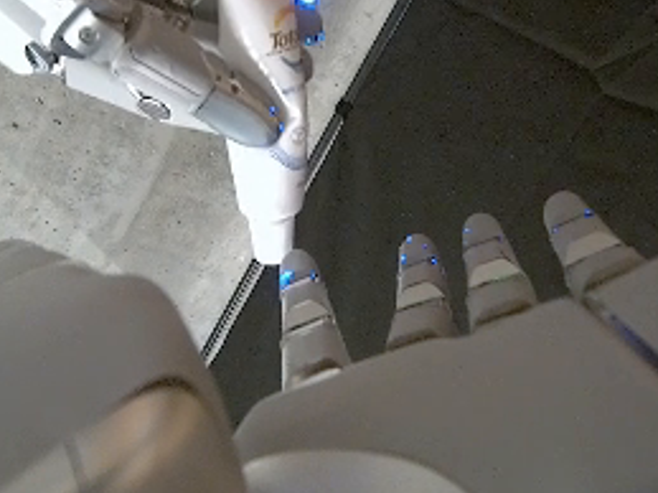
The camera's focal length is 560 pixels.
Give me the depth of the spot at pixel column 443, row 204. 737mm.
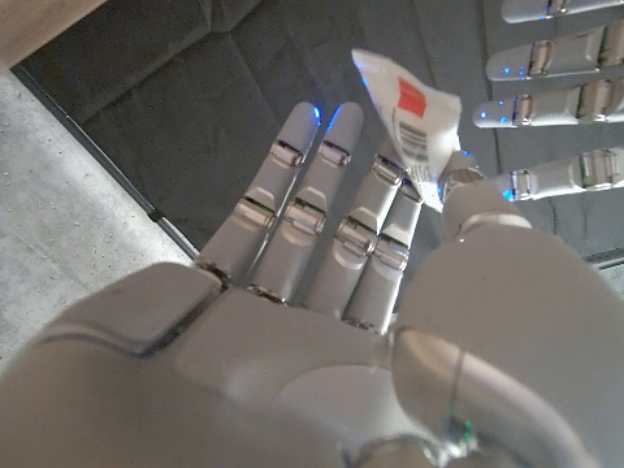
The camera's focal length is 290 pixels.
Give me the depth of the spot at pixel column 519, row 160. 573mm.
